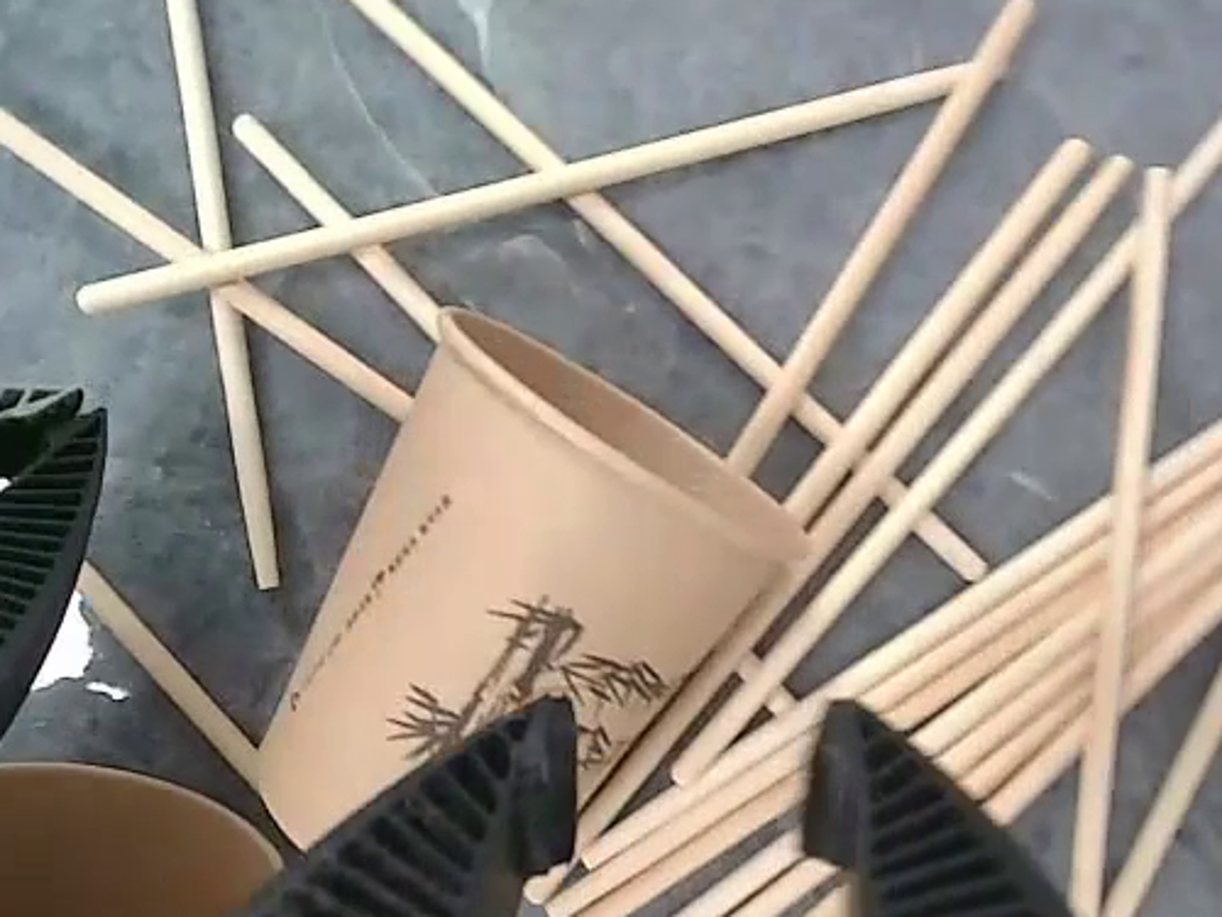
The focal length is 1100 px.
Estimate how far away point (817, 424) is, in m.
0.237
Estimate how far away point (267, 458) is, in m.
0.234
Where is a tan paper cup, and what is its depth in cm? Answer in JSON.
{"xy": [551, 544], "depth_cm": 16.1}
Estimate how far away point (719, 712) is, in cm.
23.3
